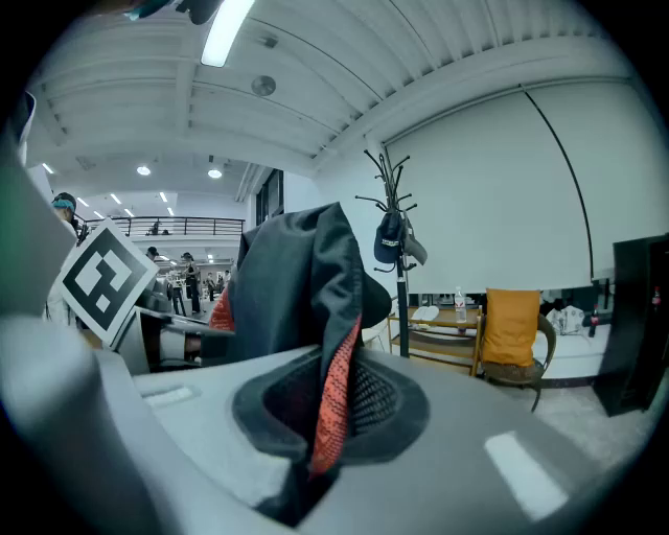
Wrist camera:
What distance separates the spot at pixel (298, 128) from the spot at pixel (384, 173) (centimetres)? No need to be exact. Roughly 172 cm.
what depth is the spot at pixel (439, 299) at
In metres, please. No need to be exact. Roughly 1.80 m.
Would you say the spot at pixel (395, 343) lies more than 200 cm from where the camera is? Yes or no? No.
